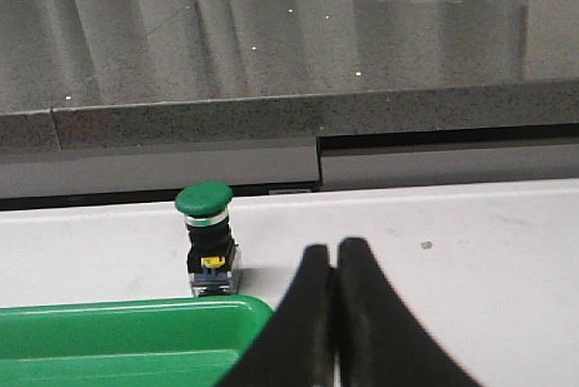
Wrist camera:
What's the spacing between the jaw tips and the green button located at (201, 199) in meters? Number only.
0.309
